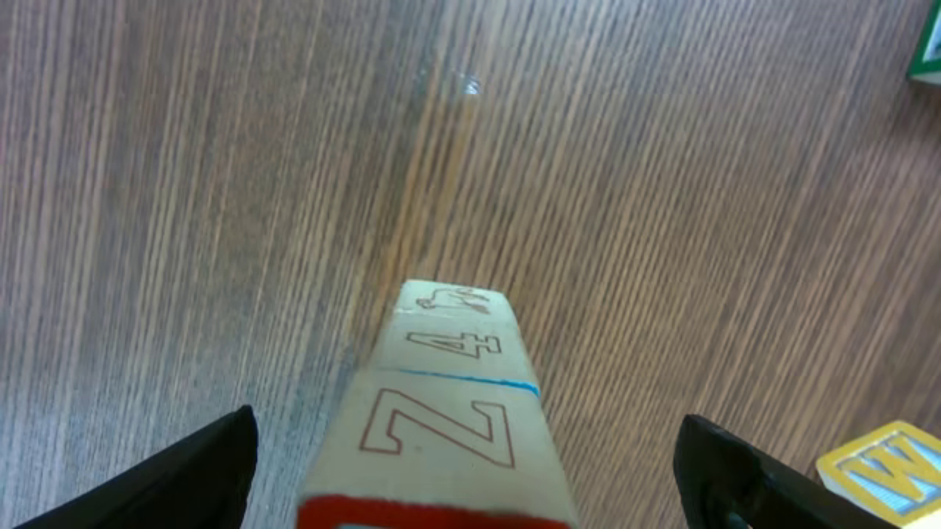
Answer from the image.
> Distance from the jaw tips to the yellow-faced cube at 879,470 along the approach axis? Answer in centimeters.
3.0cm
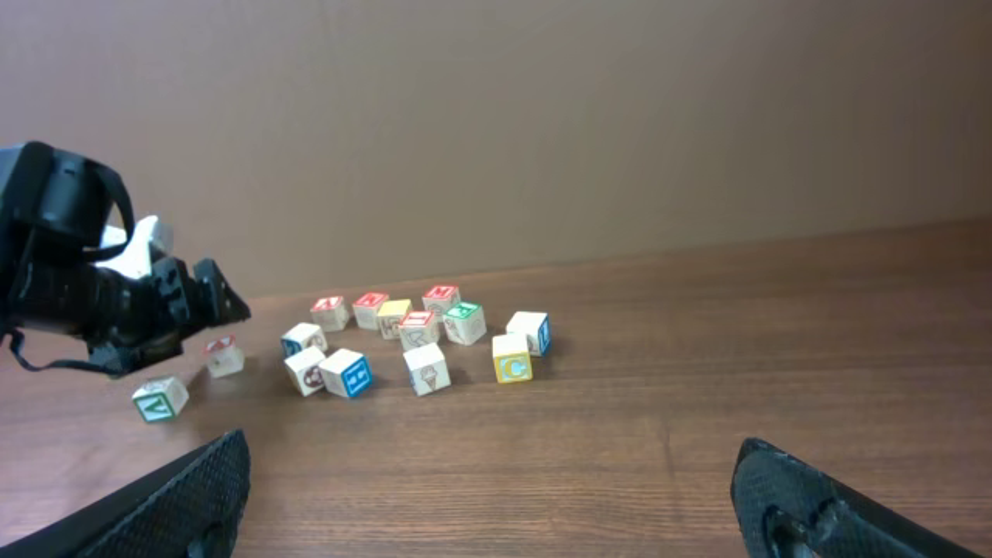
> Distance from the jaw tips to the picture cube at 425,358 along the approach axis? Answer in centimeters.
29.2cm
